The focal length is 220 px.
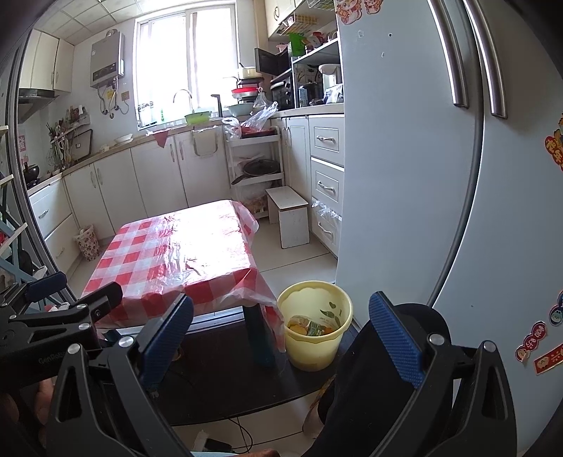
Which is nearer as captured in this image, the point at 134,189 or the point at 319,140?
the point at 319,140

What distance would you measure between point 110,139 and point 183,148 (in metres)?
1.019

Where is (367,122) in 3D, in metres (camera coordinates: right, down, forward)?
(0.203, -0.270, 0.436)

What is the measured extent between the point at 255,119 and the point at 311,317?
1275 mm

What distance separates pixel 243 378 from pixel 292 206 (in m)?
0.878

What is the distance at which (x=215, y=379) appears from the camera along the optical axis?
603 millimetres

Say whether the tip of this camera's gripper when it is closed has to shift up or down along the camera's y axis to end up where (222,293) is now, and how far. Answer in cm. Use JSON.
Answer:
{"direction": "down", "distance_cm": 8.3}

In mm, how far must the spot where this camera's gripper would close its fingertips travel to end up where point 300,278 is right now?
946

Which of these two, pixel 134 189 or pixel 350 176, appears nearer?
pixel 350 176

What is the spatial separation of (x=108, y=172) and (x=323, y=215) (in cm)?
161.4

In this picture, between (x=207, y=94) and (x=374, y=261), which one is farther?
(x=207, y=94)

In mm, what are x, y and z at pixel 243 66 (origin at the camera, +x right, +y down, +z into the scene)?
(-340, -1507, 1463)

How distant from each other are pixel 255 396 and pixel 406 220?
0.667m

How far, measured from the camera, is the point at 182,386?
566mm

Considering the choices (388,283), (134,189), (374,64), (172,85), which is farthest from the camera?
(172,85)

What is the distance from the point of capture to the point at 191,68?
1490 millimetres

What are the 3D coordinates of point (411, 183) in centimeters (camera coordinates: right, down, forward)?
(26.1, -10.5, 37.0)

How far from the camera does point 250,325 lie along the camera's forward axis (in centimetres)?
56.6

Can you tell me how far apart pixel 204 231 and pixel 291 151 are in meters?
0.882

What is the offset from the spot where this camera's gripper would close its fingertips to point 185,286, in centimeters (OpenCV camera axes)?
(-20.4, 7.0, 28.5)

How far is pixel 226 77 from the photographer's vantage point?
159.7cm

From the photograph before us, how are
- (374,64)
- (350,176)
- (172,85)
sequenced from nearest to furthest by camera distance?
(374,64) < (350,176) < (172,85)

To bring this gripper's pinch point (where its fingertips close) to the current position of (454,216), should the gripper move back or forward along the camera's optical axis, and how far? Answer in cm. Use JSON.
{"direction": "forward", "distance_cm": 15.7}

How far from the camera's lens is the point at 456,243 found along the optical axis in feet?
0.960

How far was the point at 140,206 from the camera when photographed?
146.3cm

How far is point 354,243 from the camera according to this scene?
624 mm

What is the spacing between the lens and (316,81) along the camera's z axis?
134.0 centimetres
